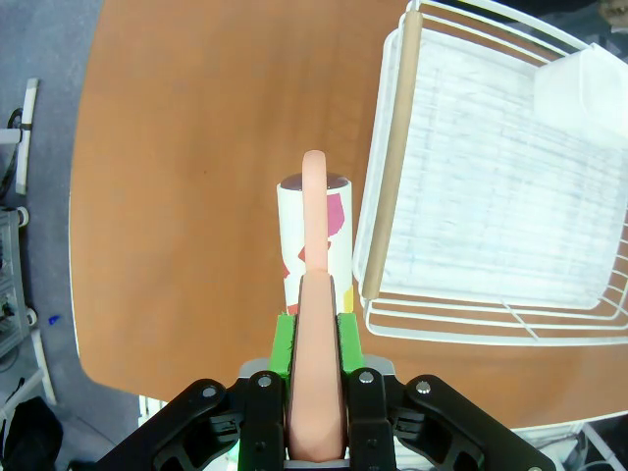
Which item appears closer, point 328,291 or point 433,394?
point 433,394

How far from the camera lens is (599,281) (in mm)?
438

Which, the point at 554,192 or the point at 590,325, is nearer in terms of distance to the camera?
the point at 554,192

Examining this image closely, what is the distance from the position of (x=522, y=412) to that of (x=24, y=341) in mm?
1909

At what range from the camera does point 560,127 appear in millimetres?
368

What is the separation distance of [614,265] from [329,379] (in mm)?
589

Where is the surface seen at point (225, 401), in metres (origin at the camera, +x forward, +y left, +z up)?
(0.097, 0.026, -0.048)

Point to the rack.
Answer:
(391,167)

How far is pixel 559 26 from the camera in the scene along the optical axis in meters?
0.352

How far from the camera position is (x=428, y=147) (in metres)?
0.392

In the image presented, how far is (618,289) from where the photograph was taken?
1.437ft

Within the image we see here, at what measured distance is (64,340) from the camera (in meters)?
1.327

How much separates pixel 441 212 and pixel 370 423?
363 millimetres

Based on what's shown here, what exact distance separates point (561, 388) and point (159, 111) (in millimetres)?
758

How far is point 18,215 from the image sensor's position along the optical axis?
1.139 m

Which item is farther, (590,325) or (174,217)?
(590,325)

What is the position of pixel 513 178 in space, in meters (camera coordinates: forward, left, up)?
(0.402, -0.256, 0.080)

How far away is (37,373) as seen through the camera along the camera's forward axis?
1.324 m
